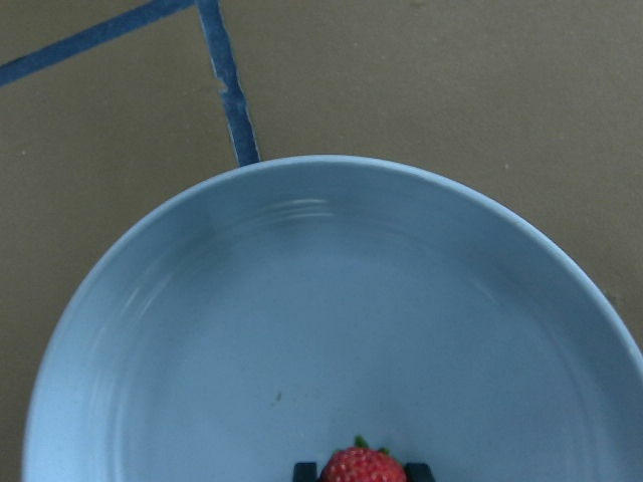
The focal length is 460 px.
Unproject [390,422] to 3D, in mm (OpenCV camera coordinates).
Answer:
(23, 62, 157)

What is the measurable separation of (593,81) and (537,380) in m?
0.103

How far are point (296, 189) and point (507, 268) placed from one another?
0.072 m

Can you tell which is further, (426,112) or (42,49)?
(42,49)

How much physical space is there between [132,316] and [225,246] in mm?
44

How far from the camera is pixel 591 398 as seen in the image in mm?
138

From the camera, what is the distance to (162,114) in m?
0.192

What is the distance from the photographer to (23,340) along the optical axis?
19.3cm

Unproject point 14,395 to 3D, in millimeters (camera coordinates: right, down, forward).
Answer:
(-128, 65, 192)

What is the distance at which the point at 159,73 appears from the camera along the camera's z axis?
7.67 inches

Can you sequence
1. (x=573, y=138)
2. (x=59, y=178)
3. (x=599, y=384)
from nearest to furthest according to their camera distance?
(x=599, y=384), (x=573, y=138), (x=59, y=178)

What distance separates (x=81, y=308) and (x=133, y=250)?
2.8cm

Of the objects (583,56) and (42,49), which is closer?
(583,56)

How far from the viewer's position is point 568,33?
0.537ft

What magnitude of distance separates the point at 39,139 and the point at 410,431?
19.4cm

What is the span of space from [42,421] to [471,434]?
14.7 cm

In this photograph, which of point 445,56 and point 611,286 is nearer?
point 611,286

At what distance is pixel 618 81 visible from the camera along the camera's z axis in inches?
6.24

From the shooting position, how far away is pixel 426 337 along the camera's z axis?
0.157 m

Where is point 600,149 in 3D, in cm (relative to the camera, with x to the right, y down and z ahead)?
(9.4, -3.1, 15.7)

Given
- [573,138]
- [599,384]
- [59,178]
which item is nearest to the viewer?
[599,384]

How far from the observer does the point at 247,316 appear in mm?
171

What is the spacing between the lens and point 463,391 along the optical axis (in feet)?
0.503
